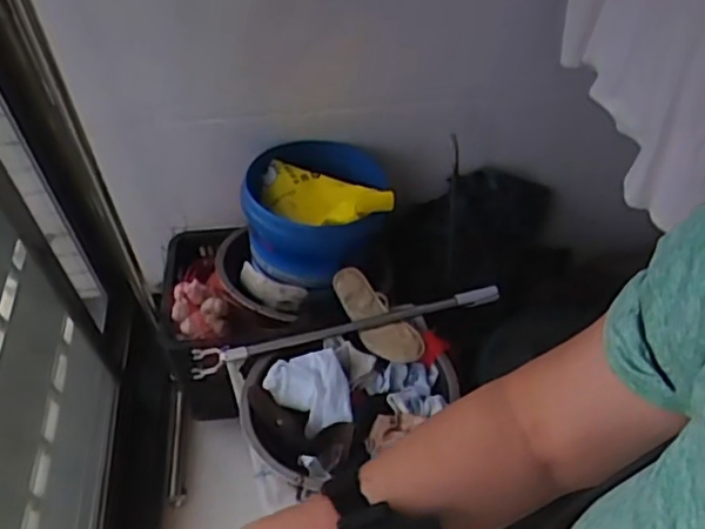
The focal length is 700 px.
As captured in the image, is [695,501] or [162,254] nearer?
[695,501]

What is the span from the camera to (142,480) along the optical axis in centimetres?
151.9

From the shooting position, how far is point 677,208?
2.905ft

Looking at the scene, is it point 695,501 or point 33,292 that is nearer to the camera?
point 695,501

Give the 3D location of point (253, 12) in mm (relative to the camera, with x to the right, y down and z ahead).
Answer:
(-152, -386, 1071)

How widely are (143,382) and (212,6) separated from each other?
2.714ft

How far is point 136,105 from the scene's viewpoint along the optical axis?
4.071 ft

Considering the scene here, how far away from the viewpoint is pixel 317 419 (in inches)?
43.64

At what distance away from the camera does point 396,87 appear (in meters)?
1.28

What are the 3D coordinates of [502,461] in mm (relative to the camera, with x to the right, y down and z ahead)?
(93, 122, 435)

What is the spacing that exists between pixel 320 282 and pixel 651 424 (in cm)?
94.8

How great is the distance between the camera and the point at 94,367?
143.9 centimetres

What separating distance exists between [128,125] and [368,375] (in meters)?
0.62

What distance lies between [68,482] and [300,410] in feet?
2.00

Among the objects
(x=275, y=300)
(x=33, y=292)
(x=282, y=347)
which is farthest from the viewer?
(x=33, y=292)

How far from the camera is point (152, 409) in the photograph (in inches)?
60.55

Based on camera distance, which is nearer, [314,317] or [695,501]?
[695,501]

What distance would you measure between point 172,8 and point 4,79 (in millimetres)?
301

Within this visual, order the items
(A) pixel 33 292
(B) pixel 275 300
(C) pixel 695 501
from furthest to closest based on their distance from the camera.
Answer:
(A) pixel 33 292 > (B) pixel 275 300 > (C) pixel 695 501

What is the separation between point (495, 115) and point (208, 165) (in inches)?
22.59

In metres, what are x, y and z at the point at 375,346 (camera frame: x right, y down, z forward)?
(0.039, 0.138, 1.187)

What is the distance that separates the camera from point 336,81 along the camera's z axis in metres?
1.25

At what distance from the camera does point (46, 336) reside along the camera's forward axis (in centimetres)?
151.0
